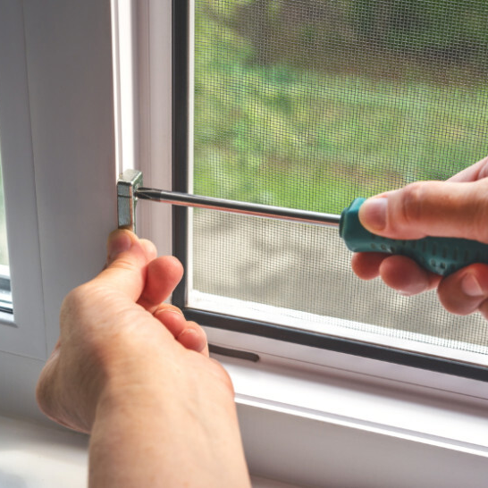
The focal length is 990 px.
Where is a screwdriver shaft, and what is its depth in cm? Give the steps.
Location: (239, 206)
Edge pixels: (134, 192), (340, 221)
Size in pixels = sqrt((340 - 134)^2 + (221 - 192)^2) = 208 px
Actual size: about 9.8 cm
Distance = focal length * actual size / size in pixels = 990 * 9.8 / 208 = 46.6 cm
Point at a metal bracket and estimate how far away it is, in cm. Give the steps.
Location: (128, 198)
Edge pixels: (126, 228), (130, 170)
Size in pixels = sqrt((130 - 126)^2 + (228 - 170)^2) = 58 px
Actual size: about 2.8 cm
Distance = focal length * actual size / size in pixels = 990 * 2.8 / 58 = 47.8 cm
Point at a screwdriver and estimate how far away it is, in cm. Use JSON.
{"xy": [357, 236], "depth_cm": 43.5}
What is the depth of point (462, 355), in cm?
51.3
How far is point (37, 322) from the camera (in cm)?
53.0
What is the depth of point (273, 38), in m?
0.476
